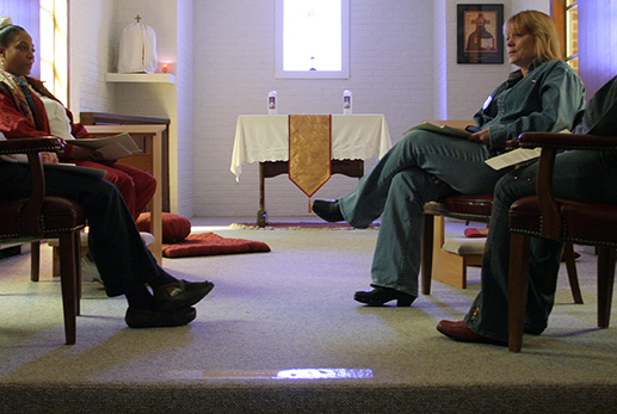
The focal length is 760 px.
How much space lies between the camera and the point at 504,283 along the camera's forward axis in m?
2.02

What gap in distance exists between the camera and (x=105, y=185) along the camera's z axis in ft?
7.30

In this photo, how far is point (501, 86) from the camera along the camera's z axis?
2842mm

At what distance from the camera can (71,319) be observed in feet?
6.89

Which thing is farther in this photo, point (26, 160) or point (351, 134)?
point (351, 134)

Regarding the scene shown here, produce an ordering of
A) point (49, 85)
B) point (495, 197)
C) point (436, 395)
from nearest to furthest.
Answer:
1. point (436, 395)
2. point (495, 197)
3. point (49, 85)

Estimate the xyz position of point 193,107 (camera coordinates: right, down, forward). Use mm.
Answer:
(-1236, -1070, 8136)

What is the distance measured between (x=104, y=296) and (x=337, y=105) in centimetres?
543

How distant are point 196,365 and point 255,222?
4.99 metres

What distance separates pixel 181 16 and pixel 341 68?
1.77 meters

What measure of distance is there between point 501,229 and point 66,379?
1.17 meters

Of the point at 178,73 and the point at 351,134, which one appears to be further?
the point at 178,73

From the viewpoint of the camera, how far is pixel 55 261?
135 inches

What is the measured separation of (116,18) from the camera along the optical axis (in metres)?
7.42

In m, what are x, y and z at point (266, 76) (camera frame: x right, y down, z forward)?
(-0.45, -1.40, 8.13)

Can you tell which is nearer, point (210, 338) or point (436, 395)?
point (436, 395)

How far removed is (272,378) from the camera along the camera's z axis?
173 centimetres

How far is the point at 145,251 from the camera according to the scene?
2.28m

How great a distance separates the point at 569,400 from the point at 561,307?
1.07m

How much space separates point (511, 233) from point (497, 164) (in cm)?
29

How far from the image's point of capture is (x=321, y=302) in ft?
9.18

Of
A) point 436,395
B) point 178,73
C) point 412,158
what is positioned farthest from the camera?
point 178,73

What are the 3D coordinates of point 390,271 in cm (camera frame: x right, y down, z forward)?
(29, 22, 264)
